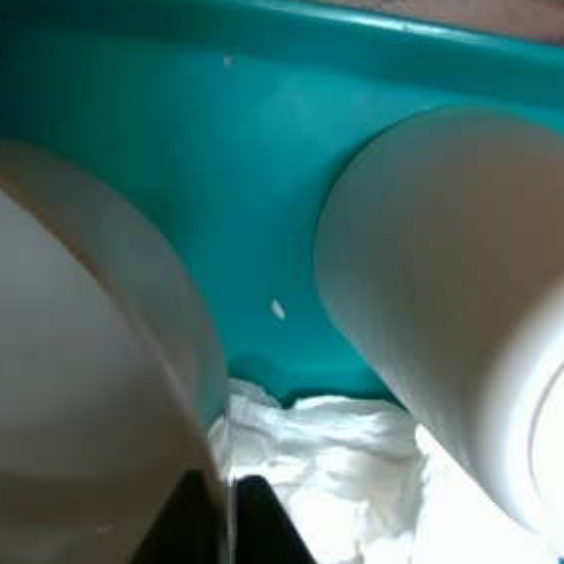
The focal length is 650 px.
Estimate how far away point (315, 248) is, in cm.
17.0
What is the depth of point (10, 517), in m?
0.149
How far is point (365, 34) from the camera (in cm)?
14.4
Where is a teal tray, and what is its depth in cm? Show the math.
Pixel: (208, 92)
Edges: (238, 374), (303, 2)
Apparent size = √((303 − 238)² + (374 − 2)²) = 378 px
True size ≈ 10.0 cm
Distance = focal length × true size / apparent size = 650 × 10.0 / 378 = 17.2 cm
